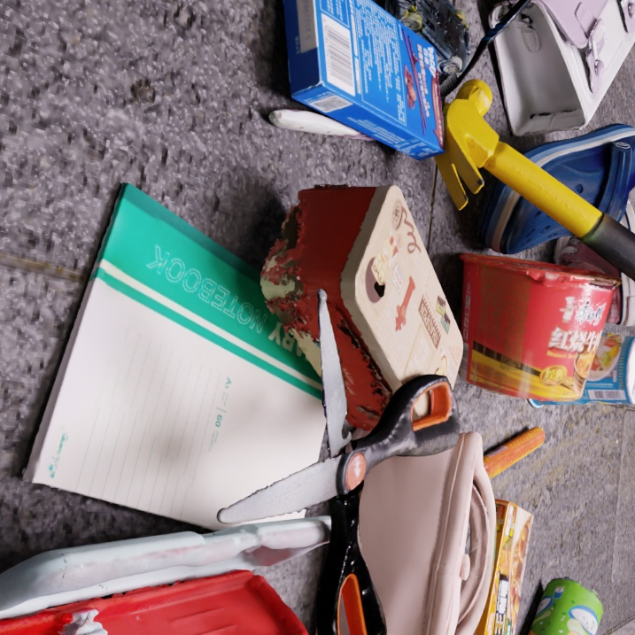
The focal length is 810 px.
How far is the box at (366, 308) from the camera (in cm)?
51.1
